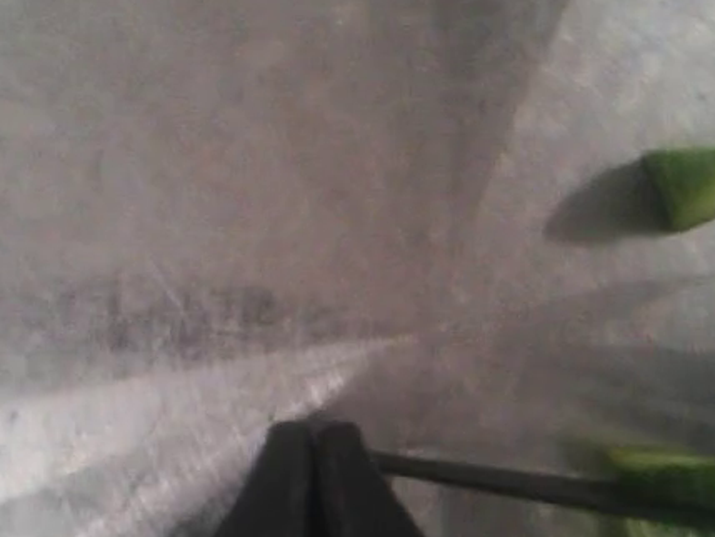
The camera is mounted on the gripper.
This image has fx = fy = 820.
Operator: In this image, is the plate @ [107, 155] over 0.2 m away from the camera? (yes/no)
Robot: no
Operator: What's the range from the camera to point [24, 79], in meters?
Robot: 0.13 m
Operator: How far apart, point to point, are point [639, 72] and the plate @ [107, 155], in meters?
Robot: 0.09 m
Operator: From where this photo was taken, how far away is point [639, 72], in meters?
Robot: 0.14 m
